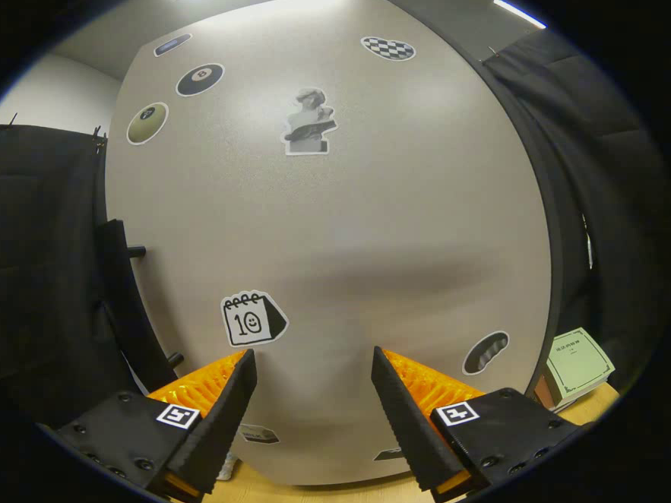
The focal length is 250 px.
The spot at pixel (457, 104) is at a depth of 145 mm.
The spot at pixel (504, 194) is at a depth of 148 mm.
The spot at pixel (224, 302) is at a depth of 133 mm.
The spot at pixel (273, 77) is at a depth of 138 mm.
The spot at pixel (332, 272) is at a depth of 140 mm.
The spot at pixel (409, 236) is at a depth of 141 mm.
